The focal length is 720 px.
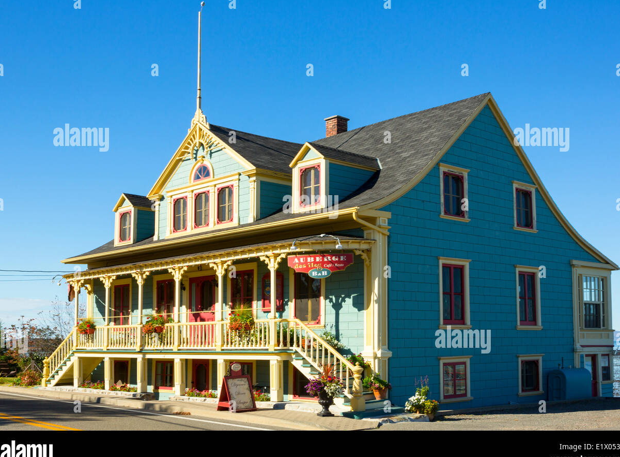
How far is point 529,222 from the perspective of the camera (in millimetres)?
25760

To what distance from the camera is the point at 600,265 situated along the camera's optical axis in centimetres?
2872

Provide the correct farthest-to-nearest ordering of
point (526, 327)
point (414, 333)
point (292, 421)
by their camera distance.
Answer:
point (526, 327) → point (414, 333) → point (292, 421)

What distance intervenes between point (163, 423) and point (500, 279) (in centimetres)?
1247

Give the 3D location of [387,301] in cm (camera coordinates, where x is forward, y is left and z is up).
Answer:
(1987, -215, -203)

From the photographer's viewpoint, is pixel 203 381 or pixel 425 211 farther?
pixel 203 381

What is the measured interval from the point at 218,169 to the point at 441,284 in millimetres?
9274

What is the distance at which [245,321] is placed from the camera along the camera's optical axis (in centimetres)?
2156

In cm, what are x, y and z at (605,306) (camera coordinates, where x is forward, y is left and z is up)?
(2886, -1186, -311)

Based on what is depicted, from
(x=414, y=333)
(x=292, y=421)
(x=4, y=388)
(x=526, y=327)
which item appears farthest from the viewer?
(x=4, y=388)

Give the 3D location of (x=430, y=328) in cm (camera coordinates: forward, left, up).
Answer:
(2117, -354, -294)

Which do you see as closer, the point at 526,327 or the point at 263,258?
the point at 263,258

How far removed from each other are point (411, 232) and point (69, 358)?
1655cm

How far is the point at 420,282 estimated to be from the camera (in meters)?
21.1

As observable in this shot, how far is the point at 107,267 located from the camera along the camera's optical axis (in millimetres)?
27879

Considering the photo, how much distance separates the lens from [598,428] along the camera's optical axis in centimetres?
1588

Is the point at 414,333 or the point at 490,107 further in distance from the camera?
the point at 490,107

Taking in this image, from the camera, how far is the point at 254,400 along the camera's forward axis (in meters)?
20.3

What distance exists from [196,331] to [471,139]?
11.2 metres

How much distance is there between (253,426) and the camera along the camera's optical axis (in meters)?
16.5

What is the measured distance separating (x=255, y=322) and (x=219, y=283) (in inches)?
76.7

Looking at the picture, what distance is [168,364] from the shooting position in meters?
27.1

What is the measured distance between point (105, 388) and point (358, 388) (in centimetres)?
1337
